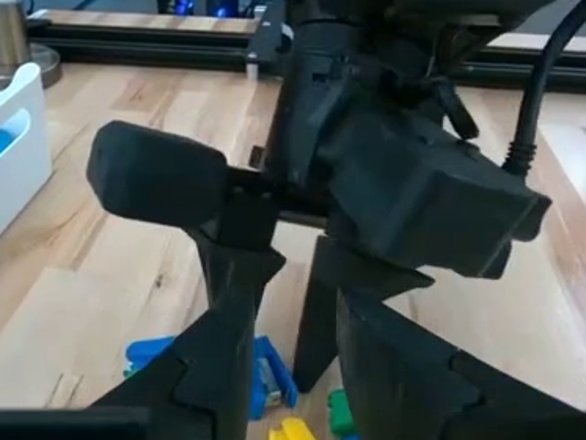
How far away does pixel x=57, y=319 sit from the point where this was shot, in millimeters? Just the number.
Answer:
268
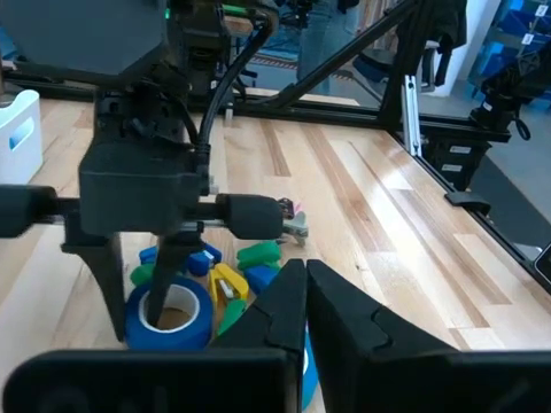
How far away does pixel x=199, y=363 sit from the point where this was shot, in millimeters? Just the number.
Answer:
35
